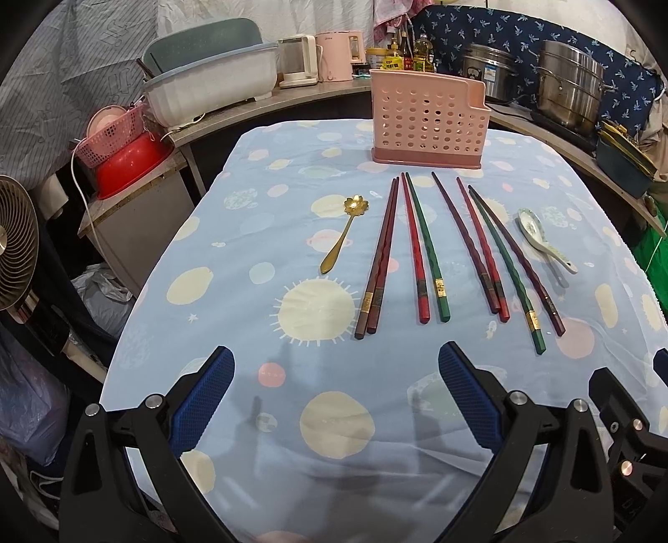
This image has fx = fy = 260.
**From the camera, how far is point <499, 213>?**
~0.274 meters

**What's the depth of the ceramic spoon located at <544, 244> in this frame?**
~0.223 meters

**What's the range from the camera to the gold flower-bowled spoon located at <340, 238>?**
~0.262 meters

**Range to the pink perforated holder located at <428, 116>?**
~0.301 meters

